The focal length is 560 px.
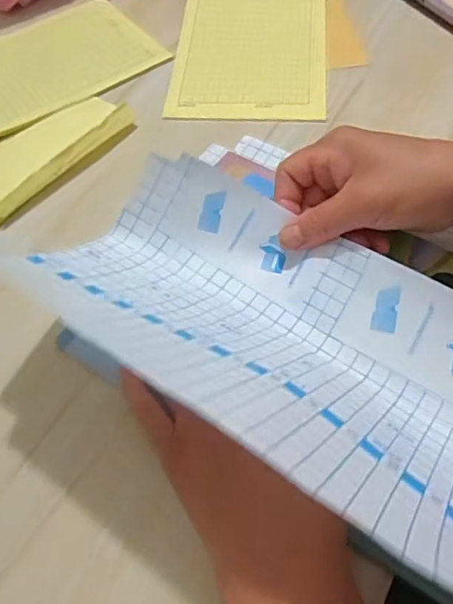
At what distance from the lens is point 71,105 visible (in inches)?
17.92

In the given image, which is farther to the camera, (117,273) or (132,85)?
(132,85)

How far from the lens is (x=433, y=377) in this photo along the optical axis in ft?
0.967

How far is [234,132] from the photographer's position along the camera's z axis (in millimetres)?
441

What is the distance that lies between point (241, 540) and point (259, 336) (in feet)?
0.354

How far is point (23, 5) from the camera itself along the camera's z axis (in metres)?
0.536

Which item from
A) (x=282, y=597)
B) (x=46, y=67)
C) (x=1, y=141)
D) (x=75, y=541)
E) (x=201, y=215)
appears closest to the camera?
(x=282, y=597)

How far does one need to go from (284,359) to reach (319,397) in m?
0.035

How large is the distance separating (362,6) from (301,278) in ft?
1.138

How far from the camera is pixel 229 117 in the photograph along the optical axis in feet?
1.428

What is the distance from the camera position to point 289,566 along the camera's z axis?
224 mm

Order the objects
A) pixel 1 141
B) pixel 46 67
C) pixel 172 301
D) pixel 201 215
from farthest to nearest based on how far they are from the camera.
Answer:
pixel 46 67, pixel 1 141, pixel 201 215, pixel 172 301

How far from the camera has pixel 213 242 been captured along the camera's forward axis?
35.2 cm

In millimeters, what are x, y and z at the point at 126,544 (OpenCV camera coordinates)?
(-49, 118, 284)

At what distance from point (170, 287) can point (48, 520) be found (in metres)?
0.137

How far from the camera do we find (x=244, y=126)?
1.431ft

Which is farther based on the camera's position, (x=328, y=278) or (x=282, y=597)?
(x=328, y=278)

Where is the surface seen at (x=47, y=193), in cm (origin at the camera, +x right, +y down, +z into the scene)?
(-12.9, -7.9, 40.6)

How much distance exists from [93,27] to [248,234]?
302 millimetres

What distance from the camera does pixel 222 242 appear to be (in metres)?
0.351

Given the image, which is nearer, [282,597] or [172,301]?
[282,597]

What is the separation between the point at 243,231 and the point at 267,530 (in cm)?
17.8

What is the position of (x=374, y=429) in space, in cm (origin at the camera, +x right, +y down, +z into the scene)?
(6.7, 5.7, 25.4)
